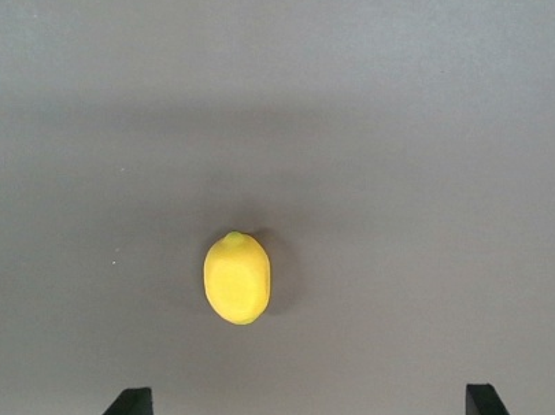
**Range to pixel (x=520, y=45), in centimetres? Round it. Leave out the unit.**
46

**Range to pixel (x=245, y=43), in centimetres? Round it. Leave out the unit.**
49

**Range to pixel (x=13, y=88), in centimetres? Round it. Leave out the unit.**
53

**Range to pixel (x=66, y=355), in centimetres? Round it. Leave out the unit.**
60

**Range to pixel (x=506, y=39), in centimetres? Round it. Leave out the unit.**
46

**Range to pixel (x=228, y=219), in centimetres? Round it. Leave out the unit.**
54

